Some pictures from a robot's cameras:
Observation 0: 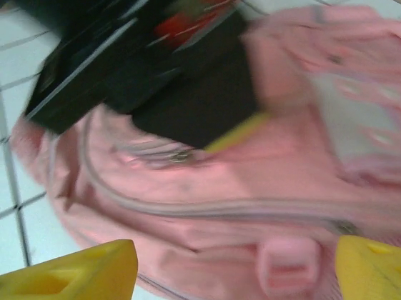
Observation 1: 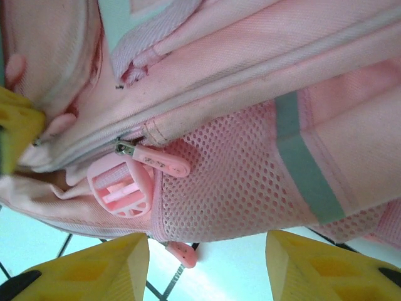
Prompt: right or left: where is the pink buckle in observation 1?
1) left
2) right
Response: 1

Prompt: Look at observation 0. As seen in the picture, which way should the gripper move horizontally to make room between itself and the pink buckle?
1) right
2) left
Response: 2

